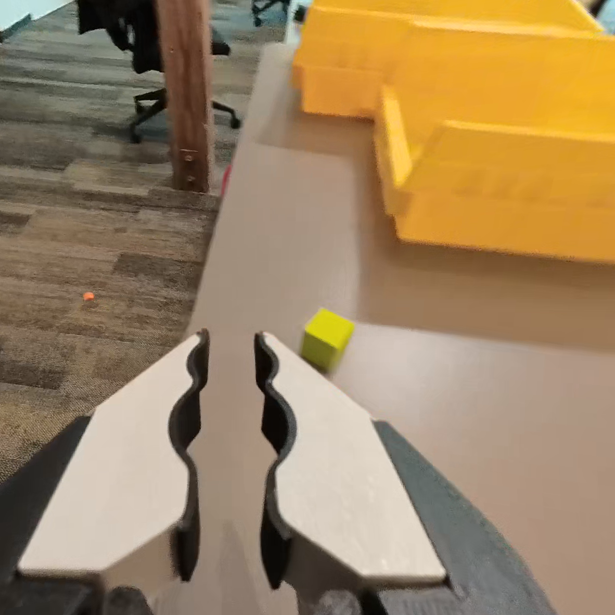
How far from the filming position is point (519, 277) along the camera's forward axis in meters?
0.391

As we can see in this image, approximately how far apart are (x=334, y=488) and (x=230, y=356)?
0.218 meters

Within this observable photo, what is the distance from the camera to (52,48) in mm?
3429

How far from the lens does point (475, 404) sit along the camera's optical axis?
0.953ft

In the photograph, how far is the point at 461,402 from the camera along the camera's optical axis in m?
0.290

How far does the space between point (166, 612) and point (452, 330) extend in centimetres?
26.7

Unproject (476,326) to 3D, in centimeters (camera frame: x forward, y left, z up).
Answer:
(34.3, -12.2, -1.9)

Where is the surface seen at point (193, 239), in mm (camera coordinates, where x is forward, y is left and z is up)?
(1965, 542, 306)

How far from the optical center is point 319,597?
66 mm

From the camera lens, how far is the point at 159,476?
0.071 metres

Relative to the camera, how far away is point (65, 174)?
220.0 centimetres

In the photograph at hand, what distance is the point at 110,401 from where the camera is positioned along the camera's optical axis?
3.53 inches

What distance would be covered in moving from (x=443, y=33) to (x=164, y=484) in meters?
0.525

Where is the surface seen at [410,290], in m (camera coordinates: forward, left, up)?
(0.361, -0.078, 0.010)

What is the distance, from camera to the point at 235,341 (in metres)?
0.294
